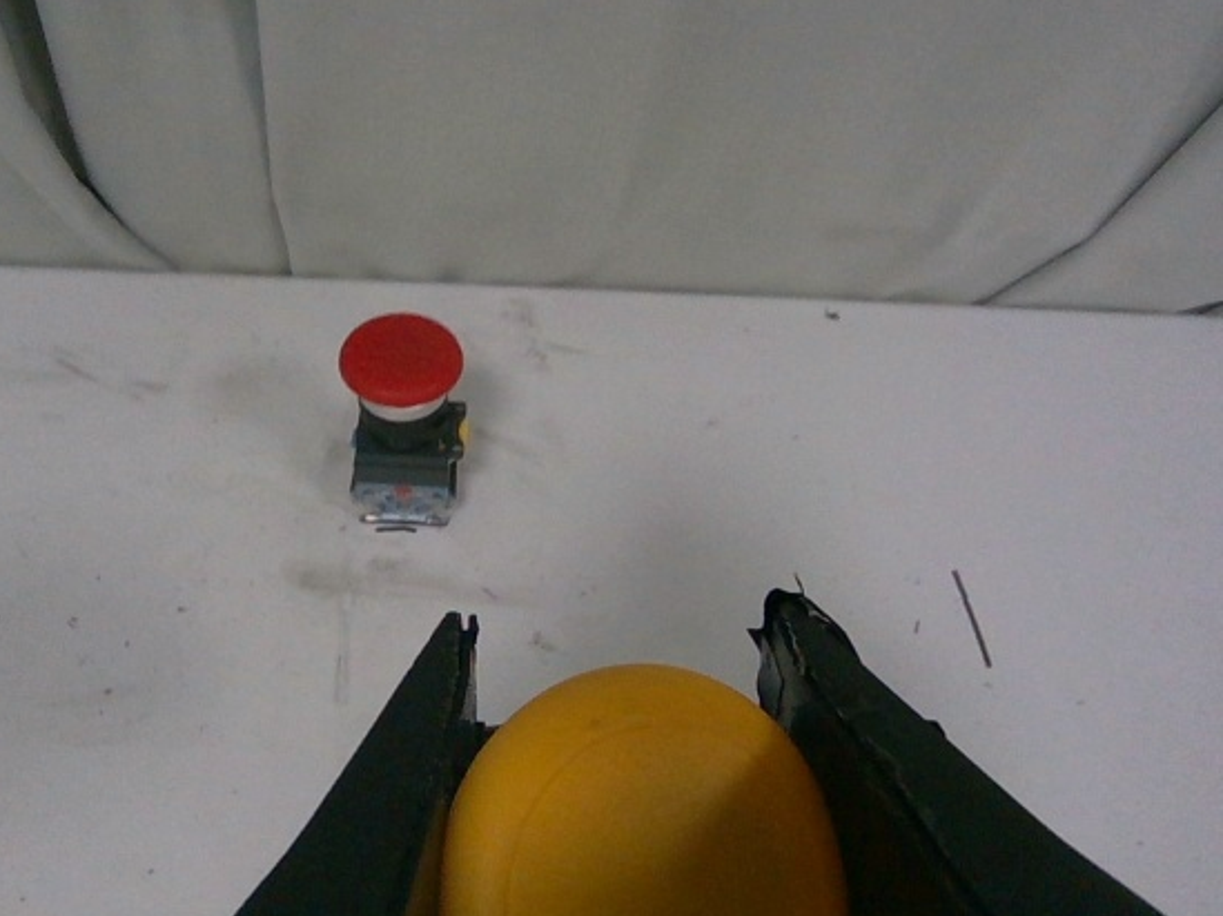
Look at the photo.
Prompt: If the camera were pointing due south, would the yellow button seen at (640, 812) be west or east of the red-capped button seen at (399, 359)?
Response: west

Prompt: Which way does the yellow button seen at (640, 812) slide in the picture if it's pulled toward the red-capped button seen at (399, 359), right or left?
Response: left

